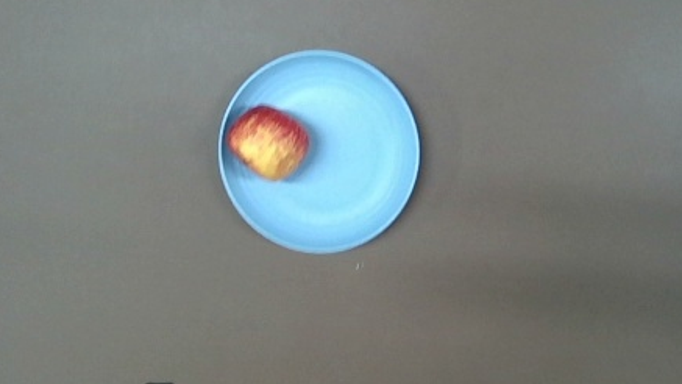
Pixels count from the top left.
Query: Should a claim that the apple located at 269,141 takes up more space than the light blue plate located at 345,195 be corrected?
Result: yes
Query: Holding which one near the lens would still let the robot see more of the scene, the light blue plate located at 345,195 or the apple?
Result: the apple
